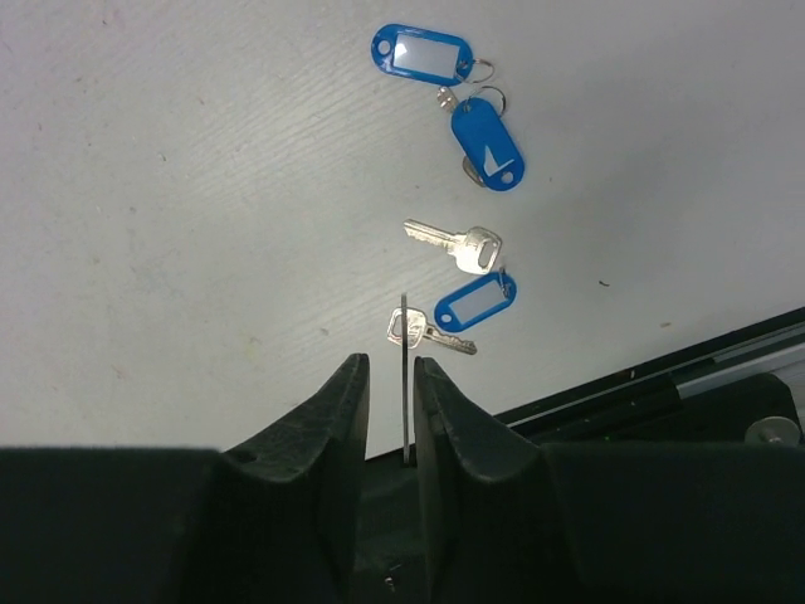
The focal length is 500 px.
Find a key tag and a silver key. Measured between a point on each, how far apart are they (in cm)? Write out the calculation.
Key tag: pixel (406, 50), depth ≈ 23.3 cm
Silver key: pixel (420, 330), depth ≈ 28.8 cm
Gap across the image ≈ 13.6 cm
Depth gap = 28.8 - 23.3 = 5.5 cm
Total distance = √(gap across the image² + depth gap²) = √(13.6² + 5.5²) = 14.7 cm
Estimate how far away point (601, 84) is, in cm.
23.0
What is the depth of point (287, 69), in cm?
24.4
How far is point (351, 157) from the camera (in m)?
0.256
